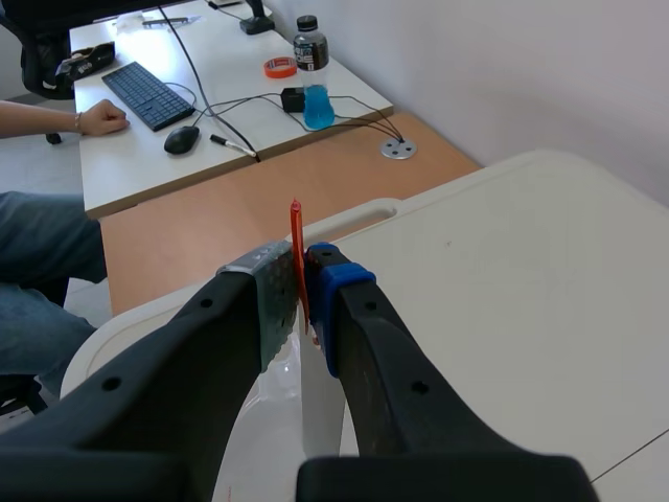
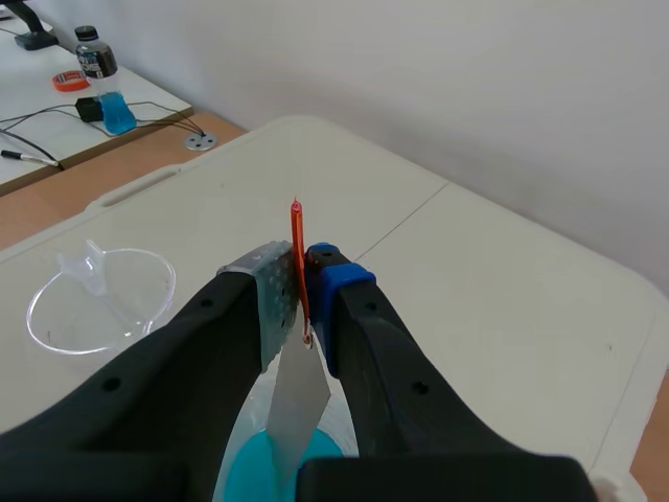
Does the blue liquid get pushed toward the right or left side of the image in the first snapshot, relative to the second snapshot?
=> right
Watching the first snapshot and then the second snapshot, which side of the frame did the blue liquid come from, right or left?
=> right
